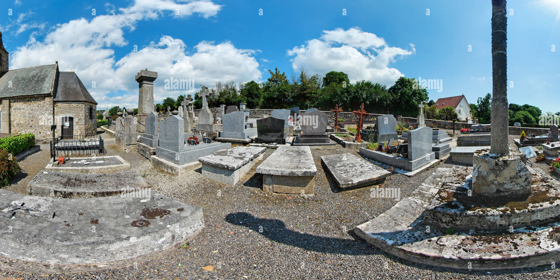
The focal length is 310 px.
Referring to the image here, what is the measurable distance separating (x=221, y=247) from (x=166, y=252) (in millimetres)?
727

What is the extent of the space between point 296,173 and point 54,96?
84.3ft

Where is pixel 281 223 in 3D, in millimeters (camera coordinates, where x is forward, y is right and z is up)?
(5592, 52, -1469)

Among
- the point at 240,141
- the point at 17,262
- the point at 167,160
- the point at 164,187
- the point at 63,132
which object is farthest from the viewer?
the point at 63,132

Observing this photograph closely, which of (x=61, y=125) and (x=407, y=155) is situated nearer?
(x=407, y=155)

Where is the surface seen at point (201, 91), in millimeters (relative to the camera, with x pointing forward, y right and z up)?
(16588, -4048, 2571)

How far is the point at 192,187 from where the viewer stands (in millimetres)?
7687

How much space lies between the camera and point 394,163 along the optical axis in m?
9.26

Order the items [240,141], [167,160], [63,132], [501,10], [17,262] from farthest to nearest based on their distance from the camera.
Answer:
1. [63,132]
2. [240,141]
3. [167,160]
4. [501,10]
5. [17,262]

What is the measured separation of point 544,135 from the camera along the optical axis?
49.9 feet

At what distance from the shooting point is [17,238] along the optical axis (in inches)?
166

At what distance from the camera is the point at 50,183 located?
707 centimetres

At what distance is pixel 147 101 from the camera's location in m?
17.1

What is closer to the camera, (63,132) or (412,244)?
(412,244)

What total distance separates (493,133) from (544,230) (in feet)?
5.54

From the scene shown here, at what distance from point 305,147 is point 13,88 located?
91.8ft

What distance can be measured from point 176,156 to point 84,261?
5276mm

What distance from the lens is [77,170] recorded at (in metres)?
9.10

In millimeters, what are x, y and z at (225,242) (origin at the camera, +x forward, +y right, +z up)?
(4806, -788, -1521)

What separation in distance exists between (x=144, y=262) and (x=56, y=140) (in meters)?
12.8

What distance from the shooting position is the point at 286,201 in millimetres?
6770

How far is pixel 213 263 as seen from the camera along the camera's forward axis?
167 inches

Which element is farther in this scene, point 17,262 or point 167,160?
point 167,160
